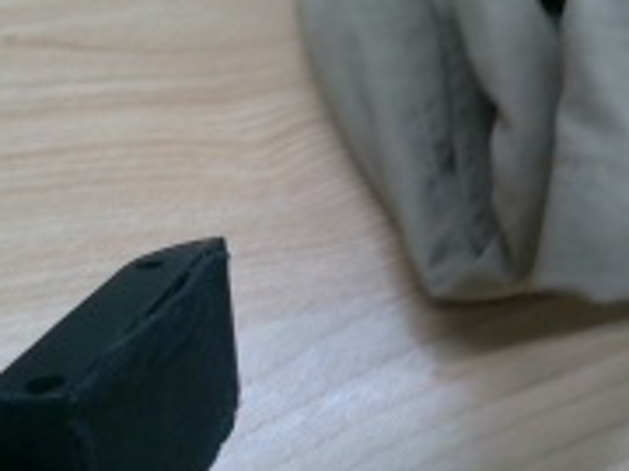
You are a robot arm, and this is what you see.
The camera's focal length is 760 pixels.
Report the depth value at the point at (574, 392). Roughly is fine. Answer in a sentence.
Answer:
The point at (574, 392) has a depth from the camera of 15 cm.
Report the depth value at the point at (333, 204). Roughly is fine. Answer in a sentence.
Answer:
The point at (333, 204) has a depth from the camera of 17 cm.
Report the depth value at the point at (393, 406). Roughly is fine. Answer in a sentence.
Answer:
The point at (393, 406) has a depth from the camera of 15 cm.
